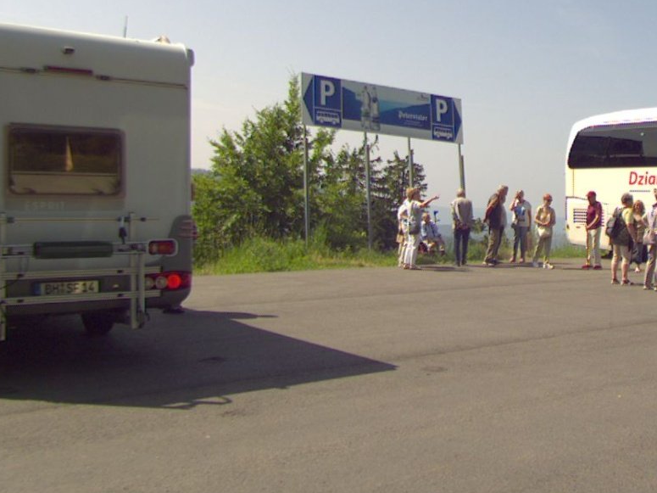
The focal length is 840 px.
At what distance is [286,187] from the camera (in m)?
22.8

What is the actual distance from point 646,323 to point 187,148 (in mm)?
5581

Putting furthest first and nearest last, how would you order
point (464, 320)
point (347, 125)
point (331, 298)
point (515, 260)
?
point (347, 125) → point (515, 260) → point (331, 298) → point (464, 320)

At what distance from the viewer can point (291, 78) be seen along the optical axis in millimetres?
23460

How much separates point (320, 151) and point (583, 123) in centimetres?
726

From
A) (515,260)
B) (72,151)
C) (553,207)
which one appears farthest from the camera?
(515,260)

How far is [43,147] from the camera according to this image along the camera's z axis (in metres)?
11.4

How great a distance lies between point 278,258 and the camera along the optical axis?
1845 cm

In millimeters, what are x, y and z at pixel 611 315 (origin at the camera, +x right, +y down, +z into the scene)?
(3635, 859, 10467)

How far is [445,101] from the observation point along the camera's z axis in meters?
22.7

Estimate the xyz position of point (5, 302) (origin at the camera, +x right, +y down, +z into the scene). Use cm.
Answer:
(-253, 42, 723)

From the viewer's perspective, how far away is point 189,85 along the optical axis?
26.6ft

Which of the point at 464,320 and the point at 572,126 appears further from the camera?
the point at 572,126

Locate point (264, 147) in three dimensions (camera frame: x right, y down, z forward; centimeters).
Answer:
(-166, -255, 2289)

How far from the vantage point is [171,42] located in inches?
321

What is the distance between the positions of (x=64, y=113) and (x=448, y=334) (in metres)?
4.38

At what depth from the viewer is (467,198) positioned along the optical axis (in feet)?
59.9

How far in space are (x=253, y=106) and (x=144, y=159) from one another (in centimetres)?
1512

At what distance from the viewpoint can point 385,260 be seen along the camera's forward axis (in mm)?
18990

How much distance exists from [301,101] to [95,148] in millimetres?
11903

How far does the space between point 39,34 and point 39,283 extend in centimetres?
203

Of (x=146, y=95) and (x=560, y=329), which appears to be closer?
(x=146, y=95)
